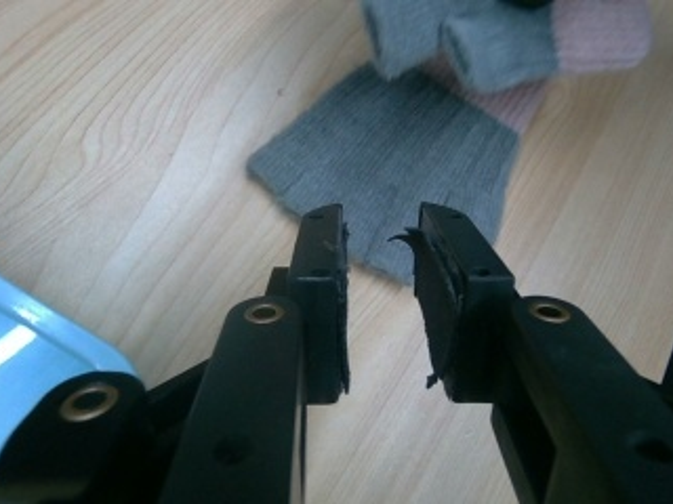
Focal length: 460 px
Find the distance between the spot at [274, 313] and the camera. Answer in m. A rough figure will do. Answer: Approximately 0.08 meters.
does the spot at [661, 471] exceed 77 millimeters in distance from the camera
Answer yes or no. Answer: No.
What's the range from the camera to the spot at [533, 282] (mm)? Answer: Approximately 219 millimeters.
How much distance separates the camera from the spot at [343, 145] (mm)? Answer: Approximately 222 millimeters.
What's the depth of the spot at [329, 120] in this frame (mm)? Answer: Approximately 225 millimeters.
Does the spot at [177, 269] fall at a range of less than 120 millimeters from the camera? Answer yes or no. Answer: No.
